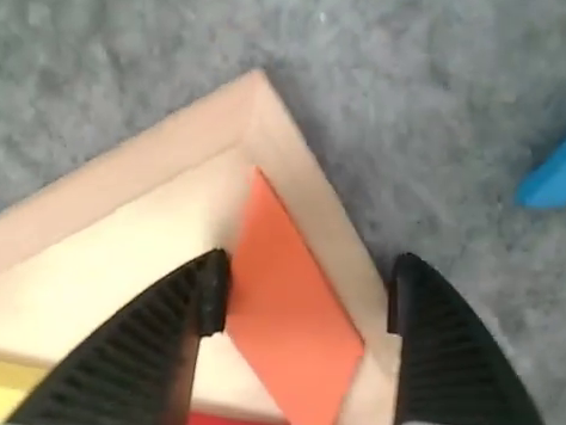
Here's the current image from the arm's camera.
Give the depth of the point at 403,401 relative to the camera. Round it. 0.09 m
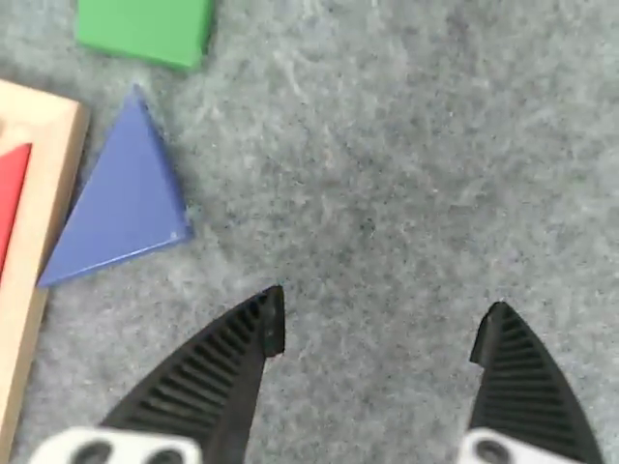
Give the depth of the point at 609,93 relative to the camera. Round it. 0.15 m
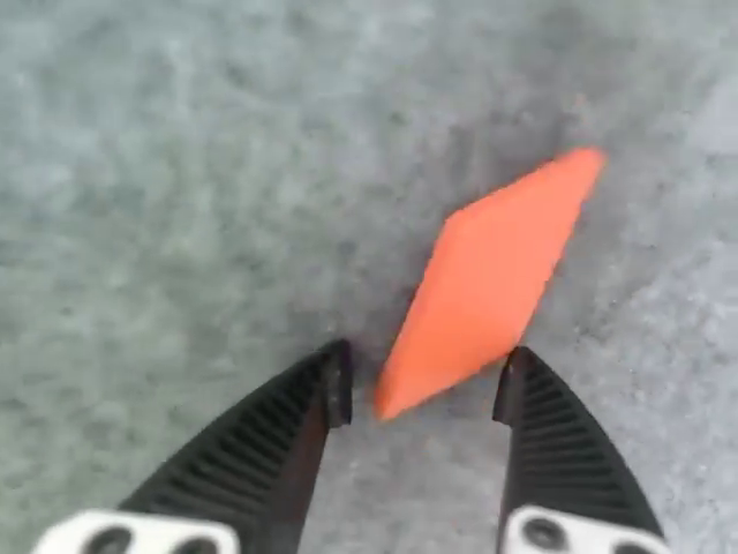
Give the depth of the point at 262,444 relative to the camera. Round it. 0.09 m
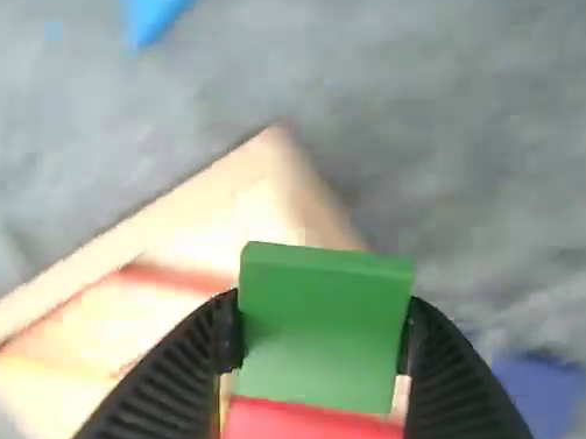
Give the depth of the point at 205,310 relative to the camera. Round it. 0.12 m
